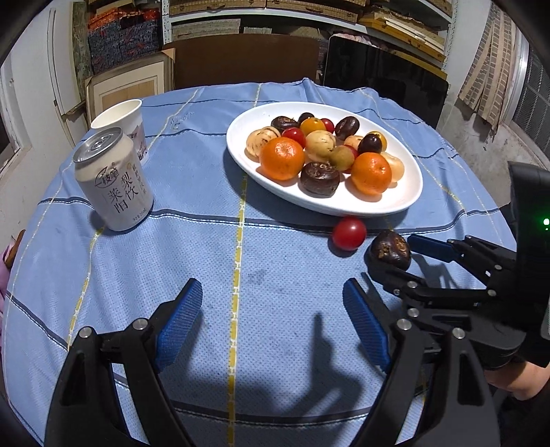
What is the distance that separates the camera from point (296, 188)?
21.5cm

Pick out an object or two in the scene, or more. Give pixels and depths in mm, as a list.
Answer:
- paper cup (120, 120): 169 mm
- metal drink can (113, 182): 136 mm
- blue cloth (241, 275): 164 mm

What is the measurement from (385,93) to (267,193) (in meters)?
2.467

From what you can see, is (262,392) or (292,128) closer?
(262,392)

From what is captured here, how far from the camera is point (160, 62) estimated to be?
2.559 ft

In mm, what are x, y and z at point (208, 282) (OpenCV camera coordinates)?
(-50, 44, 158)

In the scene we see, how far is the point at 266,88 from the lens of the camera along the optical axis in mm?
446

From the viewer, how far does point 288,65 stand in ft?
3.111

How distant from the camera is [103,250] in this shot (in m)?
0.159

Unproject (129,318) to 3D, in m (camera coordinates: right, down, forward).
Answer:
(-0.114, 0.074, 0.129)

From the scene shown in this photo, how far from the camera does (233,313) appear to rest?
14.5 centimetres

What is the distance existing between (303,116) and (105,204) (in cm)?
27.8

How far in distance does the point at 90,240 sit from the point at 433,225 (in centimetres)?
40.3

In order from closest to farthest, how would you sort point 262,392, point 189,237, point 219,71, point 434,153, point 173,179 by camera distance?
point 262,392
point 189,237
point 173,179
point 434,153
point 219,71

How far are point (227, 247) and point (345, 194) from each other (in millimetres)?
135

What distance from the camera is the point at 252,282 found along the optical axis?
161 millimetres

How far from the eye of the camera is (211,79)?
3.150 feet

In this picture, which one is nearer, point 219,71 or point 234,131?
point 234,131
